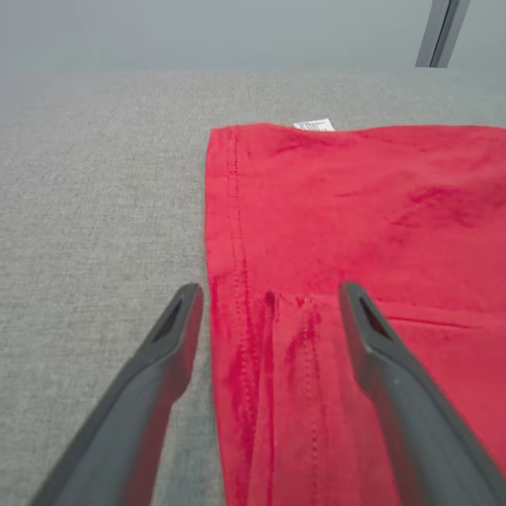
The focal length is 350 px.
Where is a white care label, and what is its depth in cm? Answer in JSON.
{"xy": [322, 125], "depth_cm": 23.7}
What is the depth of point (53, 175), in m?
0.20
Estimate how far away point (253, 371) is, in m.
0.12
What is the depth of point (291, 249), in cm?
16.0
